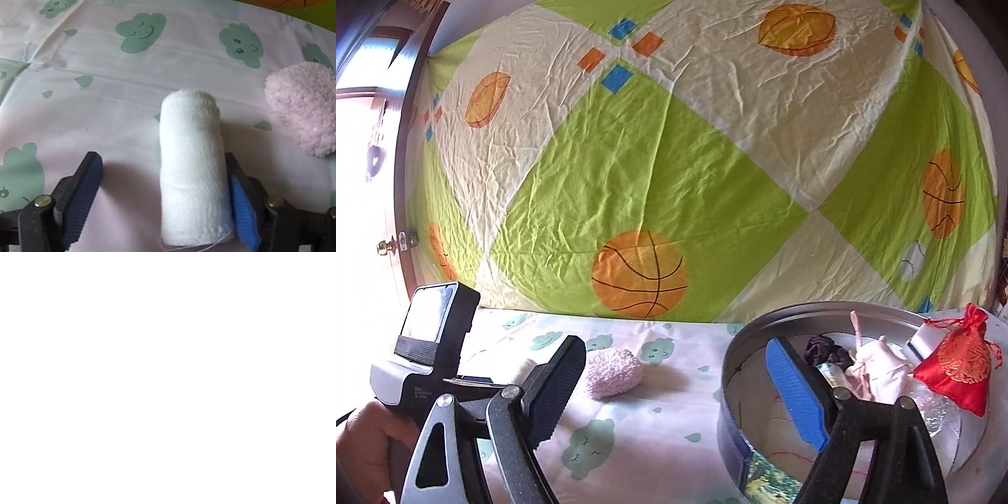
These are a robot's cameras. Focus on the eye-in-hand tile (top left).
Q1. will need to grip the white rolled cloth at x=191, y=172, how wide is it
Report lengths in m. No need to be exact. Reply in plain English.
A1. 0.03 meters, roughly.

